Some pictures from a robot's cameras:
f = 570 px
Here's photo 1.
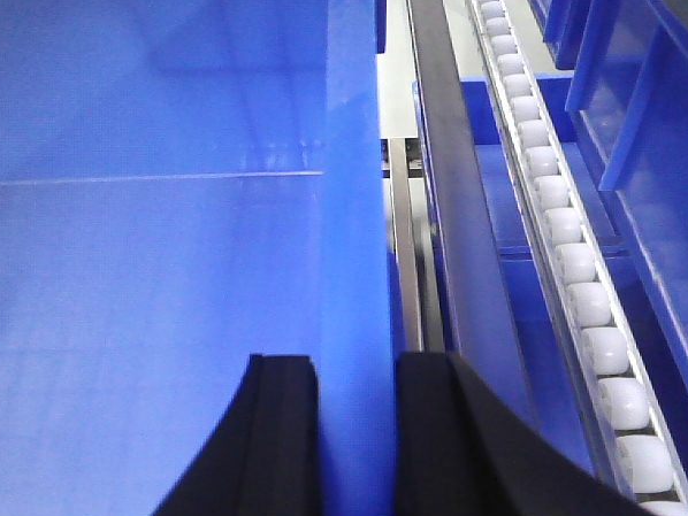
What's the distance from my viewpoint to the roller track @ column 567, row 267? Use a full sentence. Along the camera's viewing axis, the roller track @ column 567, row 267 is 0.421 meters out.
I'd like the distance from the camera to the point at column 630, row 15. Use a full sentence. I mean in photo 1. The estimated depth of the point at column 630, row 15 from the camera is 0.379 meters.
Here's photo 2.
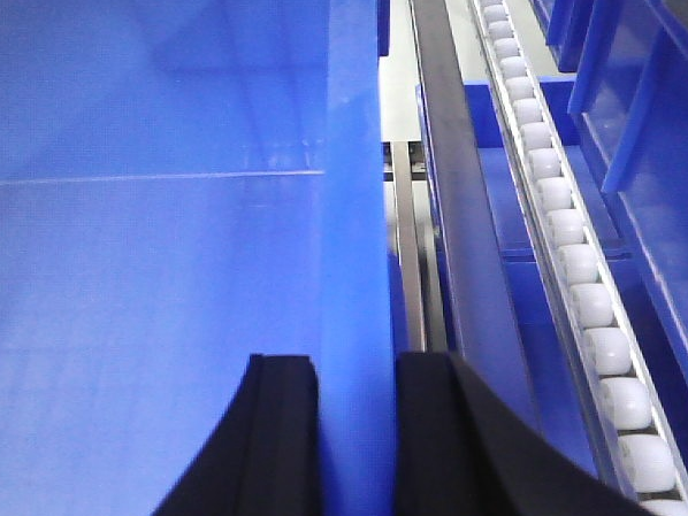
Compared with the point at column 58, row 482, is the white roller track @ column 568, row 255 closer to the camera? No
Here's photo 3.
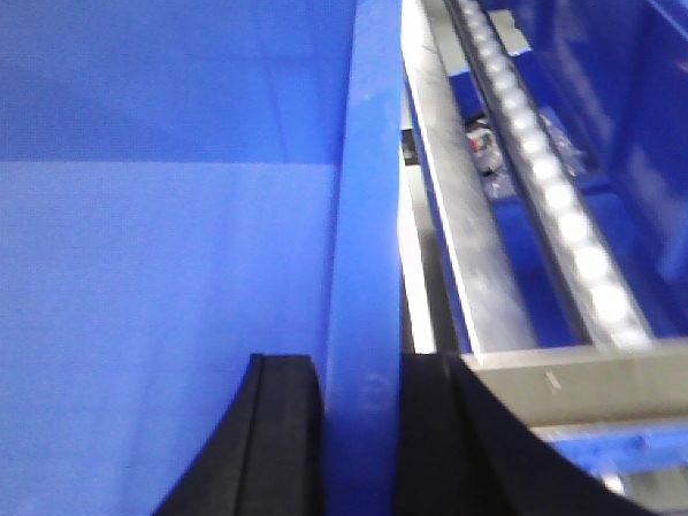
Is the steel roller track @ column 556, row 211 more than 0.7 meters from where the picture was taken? No
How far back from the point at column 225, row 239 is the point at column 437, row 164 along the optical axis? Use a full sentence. Taking the point at column 225, row 239 as the reference, the point at column 437, row 164 is farther away by 0.128 meters.
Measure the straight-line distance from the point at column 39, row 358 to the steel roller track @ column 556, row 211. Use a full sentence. The real-world distance between the point at column 39, row 358 and the steel roller track @ column 556, row 211 is approximately 0.343 meters.
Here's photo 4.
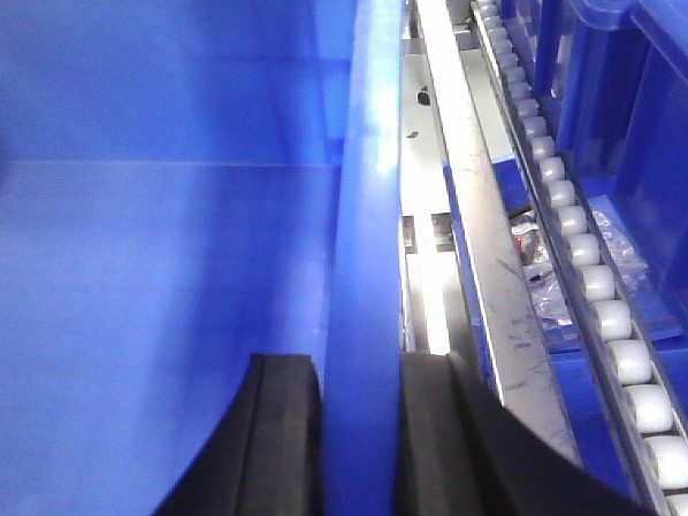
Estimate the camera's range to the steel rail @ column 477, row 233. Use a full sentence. The steel rail @ column 477, row 233 appears at a camera distance of 0.446 meters.
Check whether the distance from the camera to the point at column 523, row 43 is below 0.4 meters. No
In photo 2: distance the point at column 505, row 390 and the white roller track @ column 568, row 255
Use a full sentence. Taking depth into account, the point at column 505, row 390 and the white roller track @ column 568, row 255 are 0.164 meters apart.
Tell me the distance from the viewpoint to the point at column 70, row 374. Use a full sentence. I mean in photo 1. The camera sees the point at column 70, row 374 at a depth of 0.288 meters.
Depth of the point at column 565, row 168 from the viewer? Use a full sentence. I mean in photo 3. The distance from the camera to the point at column 565, row 168 is 0.443 meters.
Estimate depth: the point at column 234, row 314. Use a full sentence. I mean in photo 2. Looking through the camera, the point at column 234, row 314 is about 0.299 meters away.
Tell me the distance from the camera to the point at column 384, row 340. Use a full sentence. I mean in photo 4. The range from the camera to the point at column 384, row 340 is 0.105 meters.
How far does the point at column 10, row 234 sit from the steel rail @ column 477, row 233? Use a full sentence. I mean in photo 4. distance from the steel rail @ column 477, row 233 to the point at column 10, row 234 is roughly 0.319 meters
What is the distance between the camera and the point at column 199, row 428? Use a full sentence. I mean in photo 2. Along the camera's viewing axis, the point at column 199, row 428 is 0.286 meters out.
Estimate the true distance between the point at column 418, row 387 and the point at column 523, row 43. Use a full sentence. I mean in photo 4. The distance of the point at column 418, row 387 from the point at column 523, row 43 is about 0.668 meters.
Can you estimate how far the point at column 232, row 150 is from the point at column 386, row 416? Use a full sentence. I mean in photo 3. The vector from the point at column 386, row 416 to the point at column 232, row 150 has a length of 0.252 meters.
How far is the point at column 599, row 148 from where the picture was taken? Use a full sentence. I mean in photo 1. The point at column 599, row 148 sits 0.468 meters from the camera.
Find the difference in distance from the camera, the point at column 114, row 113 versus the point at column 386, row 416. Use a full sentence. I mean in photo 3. The difference in camera distance, the point at column 114, row 113 minus the point at column 386, row 416, is 0.204 meters.
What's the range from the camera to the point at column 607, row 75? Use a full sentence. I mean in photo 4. The point at column 607, row 75 has a depth from the camera of 0.412 meters.
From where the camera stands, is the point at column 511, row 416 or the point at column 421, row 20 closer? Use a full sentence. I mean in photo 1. In the comparison between the point at column 511, row 416 and the point at column 421, row 20, the closer to the camera is the point at column 511, row 416.
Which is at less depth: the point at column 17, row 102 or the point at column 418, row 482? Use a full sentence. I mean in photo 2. Between the point at column 17, row 102 and the point at column 418, row 482, the one closer to the camera is the point at column 418, row 482.
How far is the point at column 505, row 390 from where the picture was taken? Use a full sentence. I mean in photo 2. From the look of it, the point at column 505, row 390 is 0.300 meters from the camera.
